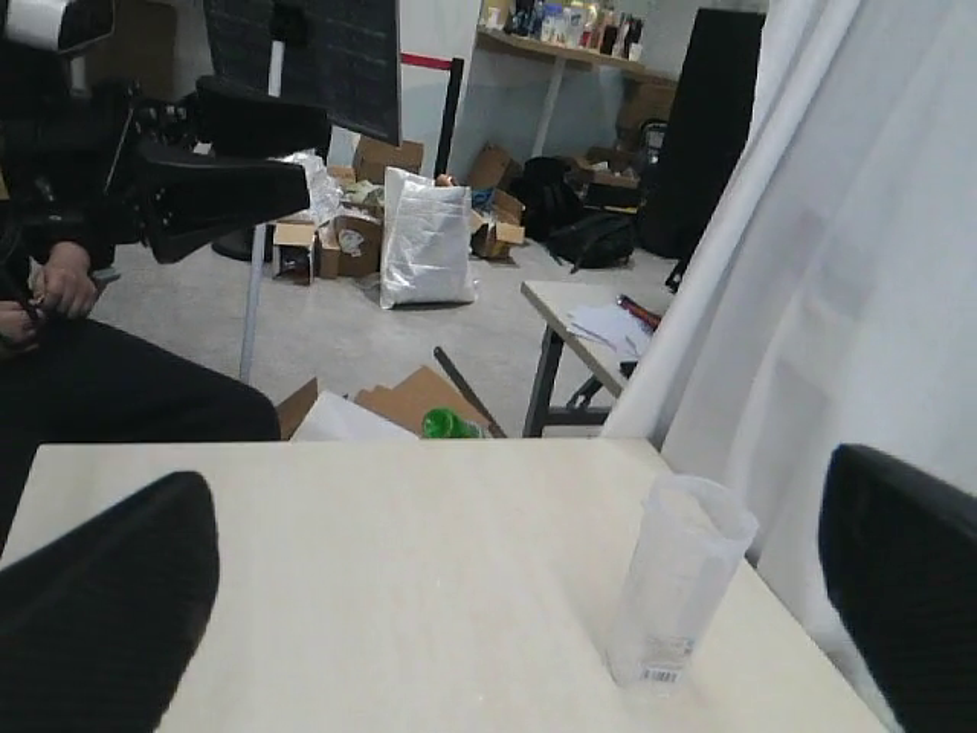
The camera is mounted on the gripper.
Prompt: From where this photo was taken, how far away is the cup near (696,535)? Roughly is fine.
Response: That's 56 centimeters.

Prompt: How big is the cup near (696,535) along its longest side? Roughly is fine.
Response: That's around 19 centimeters.

